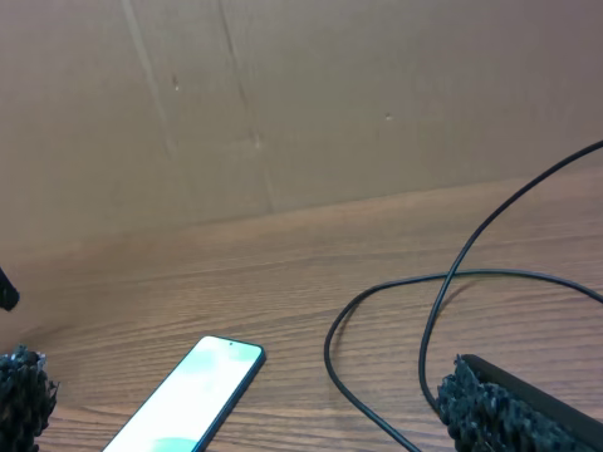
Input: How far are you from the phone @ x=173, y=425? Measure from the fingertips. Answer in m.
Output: Distance is 0.261 meters.
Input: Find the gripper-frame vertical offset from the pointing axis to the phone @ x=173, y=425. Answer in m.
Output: The gripper should go 0.203 meters down.
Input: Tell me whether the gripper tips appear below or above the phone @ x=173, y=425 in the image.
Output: In the image, the gripper tips are above the phone @ x=173, y=425.
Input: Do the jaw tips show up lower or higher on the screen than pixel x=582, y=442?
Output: The jaw tips are higher in the image.
